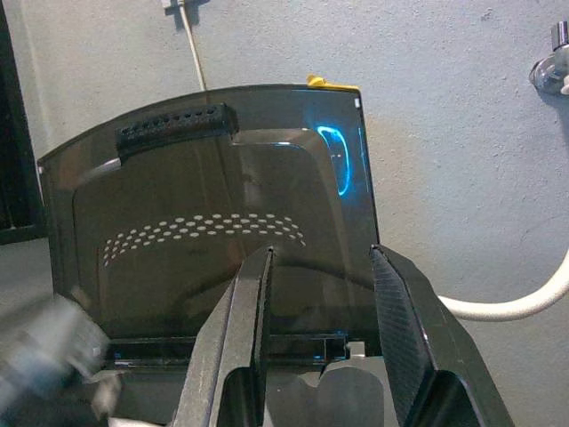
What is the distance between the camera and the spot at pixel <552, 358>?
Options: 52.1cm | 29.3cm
52.1cm
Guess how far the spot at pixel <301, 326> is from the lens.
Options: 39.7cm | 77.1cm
39.7cm
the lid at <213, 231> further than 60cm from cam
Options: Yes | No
No
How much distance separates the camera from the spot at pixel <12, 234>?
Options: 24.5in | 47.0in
24.5in
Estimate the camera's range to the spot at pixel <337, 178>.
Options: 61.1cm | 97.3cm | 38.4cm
38.4cm
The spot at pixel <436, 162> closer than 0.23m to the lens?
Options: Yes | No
No
